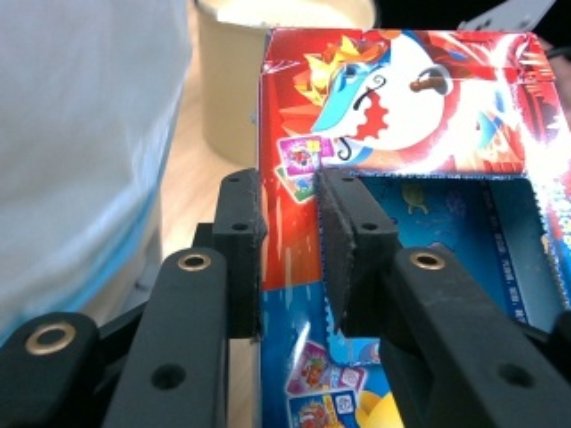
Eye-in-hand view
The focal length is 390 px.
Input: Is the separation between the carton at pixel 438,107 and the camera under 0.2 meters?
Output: yes
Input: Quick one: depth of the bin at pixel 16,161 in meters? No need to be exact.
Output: 0.07 meters
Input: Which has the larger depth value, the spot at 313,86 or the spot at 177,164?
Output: the spot at 177,164
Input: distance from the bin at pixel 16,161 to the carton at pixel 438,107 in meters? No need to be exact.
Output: 0.10 meters
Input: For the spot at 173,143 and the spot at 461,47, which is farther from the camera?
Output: the spot at 173,143
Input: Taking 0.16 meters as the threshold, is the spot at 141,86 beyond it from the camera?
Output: no
